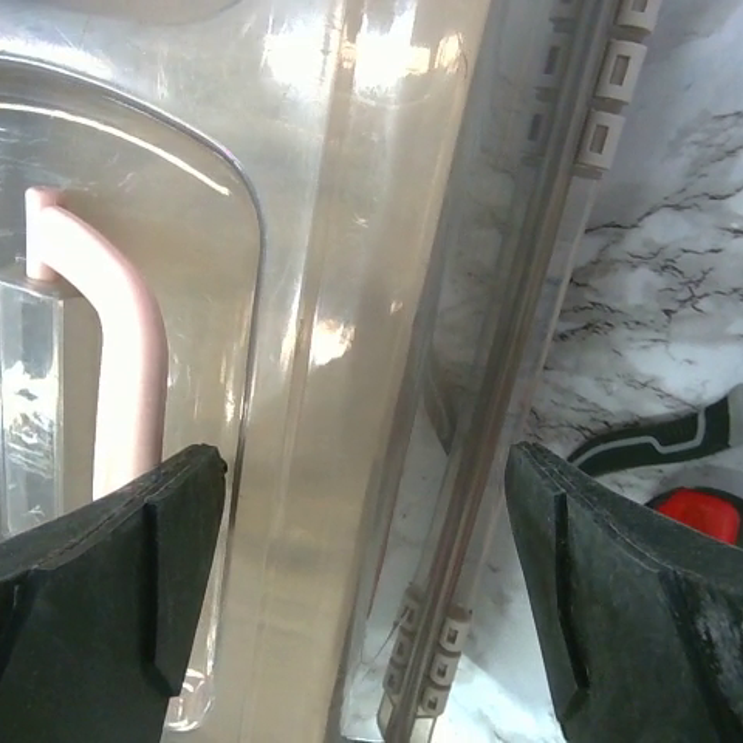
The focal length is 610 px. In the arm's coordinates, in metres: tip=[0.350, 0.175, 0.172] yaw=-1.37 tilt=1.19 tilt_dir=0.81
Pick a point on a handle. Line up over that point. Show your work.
Handle: pixel (719, 426)
Spot straight below the gripper: (366, 455)
Error right in the picture ≈ 0.011 m
Error up in the picture ≈ -0.002 m
Picture right, in the arm's axes = (cos(yaw), sin(yaw)) = (cos(-1.37), sin(-1.37)) = (0.199, -0.980)
Picture up, in the arm's axes = (-sin(yaw), cos(yaw)) = (0.980, 0.199)
Move = error right × picture right + error up × picture up = 0.011 × (0.199, -0.980) + (-0.002) × (0.980, 0.199) = (0.000, -0.011) m
Target = tip + move = (0.350, 0.175) + (0.000, -0.011) = (0.350, 0.164) m
Length of the move = √(0.000² + (-0.011)²) = 0.011 m
Already lined up (within 0.02 m)? 0.011 < 0.02, so yes
